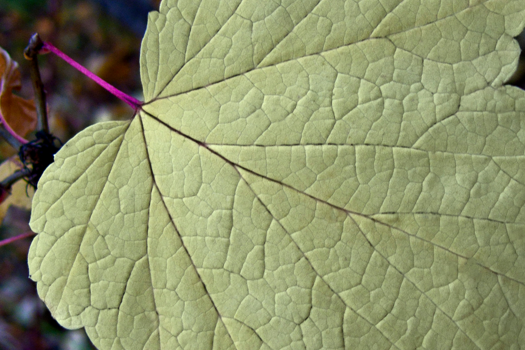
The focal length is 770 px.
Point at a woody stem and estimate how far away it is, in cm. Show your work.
Location: (37, 81)
Edges: (32, 35), (44, 132)
Apparent span = √((44 - 32)² + (132 - 35)²) = 98 px
True span ≈ 1.4 cm
Distance = focal length · true span / apparent span = 770 · 1.4 / 98 = 11.0 cm
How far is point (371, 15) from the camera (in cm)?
10.3
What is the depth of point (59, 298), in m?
0.103
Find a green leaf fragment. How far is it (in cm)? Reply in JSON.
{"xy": [331, 207], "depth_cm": 10.4}
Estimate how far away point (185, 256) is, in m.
0.105
